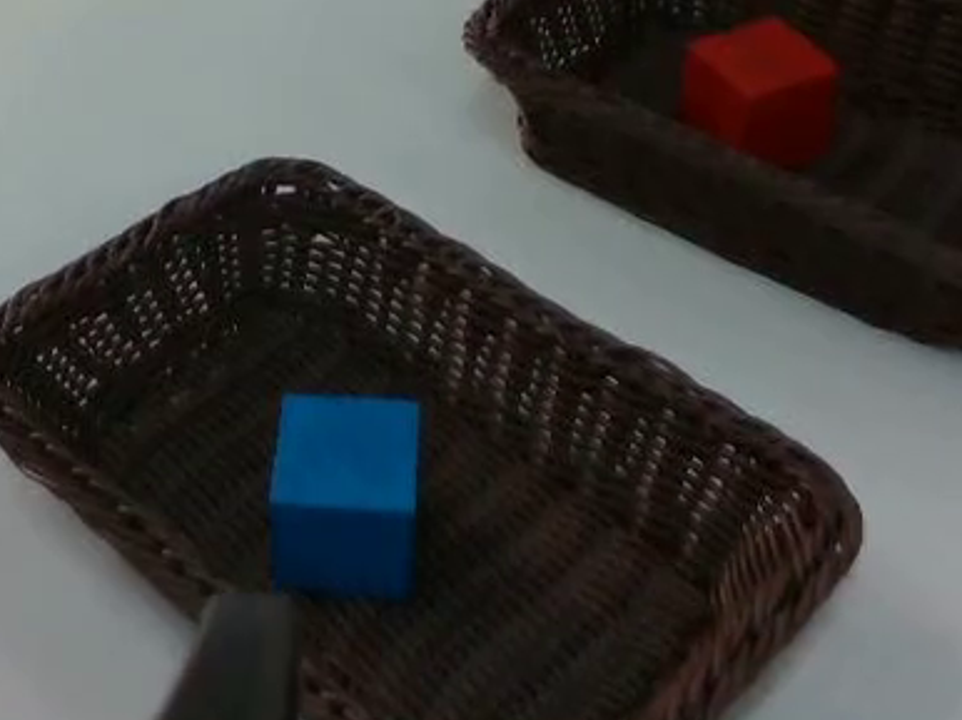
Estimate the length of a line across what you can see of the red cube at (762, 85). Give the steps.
Real span ≈ 7.3 cm
Edge pixels: (688, 49), (833, 121)
Span in the image = √((833 - 688)² + (121 - 49)²) = 162 px
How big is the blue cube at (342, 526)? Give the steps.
Real span ≈ 7.1 cm
Edge pixels: (339, 596), (348, 397)
Span in the image = √((348 - 339)² + (596 - 397)²) = 199 px
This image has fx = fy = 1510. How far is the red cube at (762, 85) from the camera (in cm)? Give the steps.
Distance = focal length × real span / span in the image = 1510 × 7.3 / 162 = 68.0 cm
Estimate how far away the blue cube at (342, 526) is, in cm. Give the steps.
Distance = focal length × real span / span in the image = 1510 × 7.1 / 199 = 53.9 cm
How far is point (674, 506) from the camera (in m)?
0.55
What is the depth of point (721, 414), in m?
0.54
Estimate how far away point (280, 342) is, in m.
0.64
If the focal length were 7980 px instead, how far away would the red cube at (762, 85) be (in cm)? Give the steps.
Distance = focal length × real span / span in the image = 7980 × 7.3 / 162 = 359.6 cm
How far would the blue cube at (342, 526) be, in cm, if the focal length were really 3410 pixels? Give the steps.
Distance = focal length × real span / span in the image = 3410 × 7.1 / 199 = 121.7 cm
